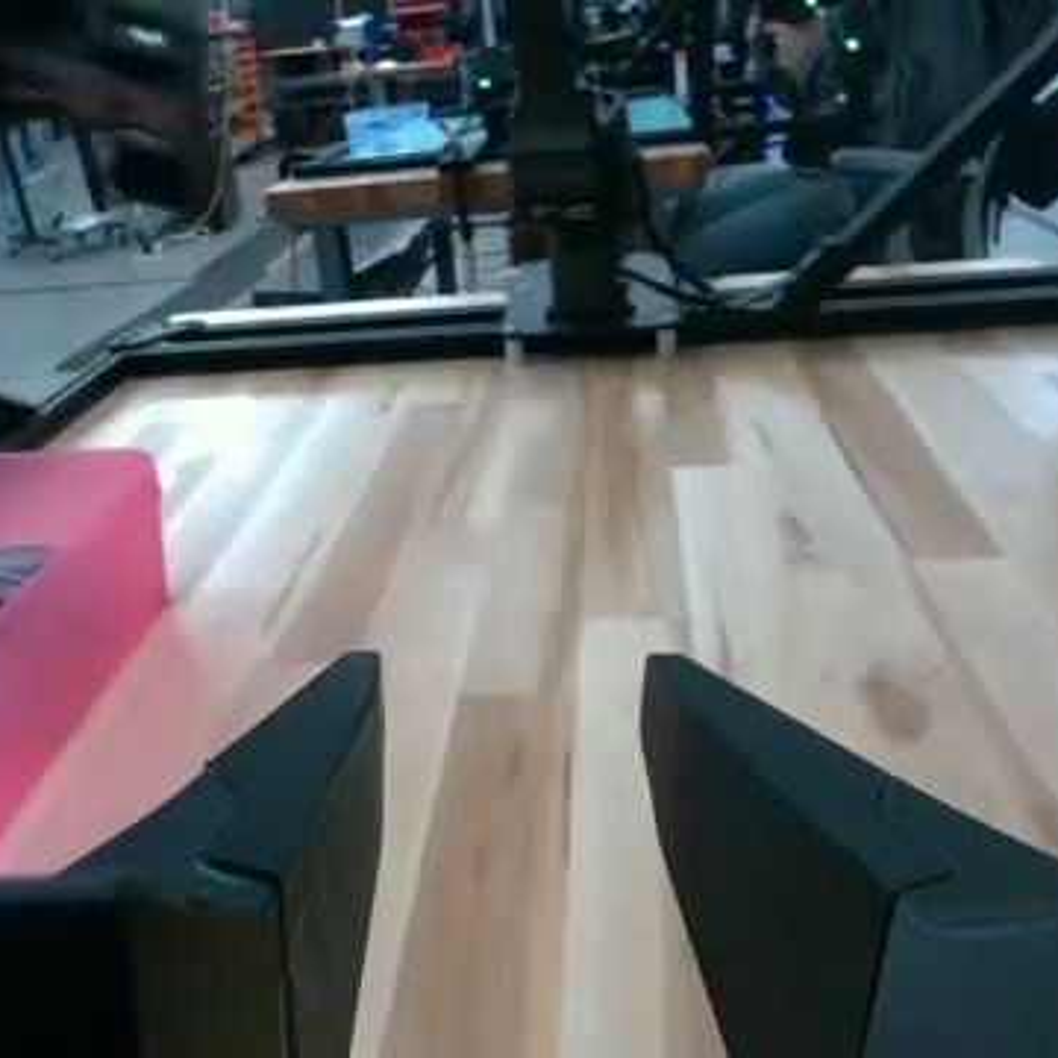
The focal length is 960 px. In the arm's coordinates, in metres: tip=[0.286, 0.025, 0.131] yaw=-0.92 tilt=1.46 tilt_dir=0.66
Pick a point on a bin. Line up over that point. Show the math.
Bin: at (7, 706)
Spot straight below the gripper: below the image
Offset right in the image ≈ -0.169 m
Offset up in the image ≈ 0.165 m
Image right, in the arm's axes = (cos(yaw), sin(yaw)) = (cos(-0.92), sin(-0.92)) = (0.606, -0.796)
Image up, in the arm's axes = (-sin(yaw), cos(yaw)) = (0.796, 0.606)
Move = offset right × image right + offset up × image up = -0.169 × (0.606, -0.796) + 0.165 × (0.796, 0.606) = (0.029, 0.235) m
Goal = tip + move = (0.286, 0.025) + (0.029, 0.235) = (0.315, 0.260) m
Distance to move = √(0.029² + 0.235²) = 0.237 m
Lined up before the move (within 0.02 m)? 0.237 ≥ 0.02, so no
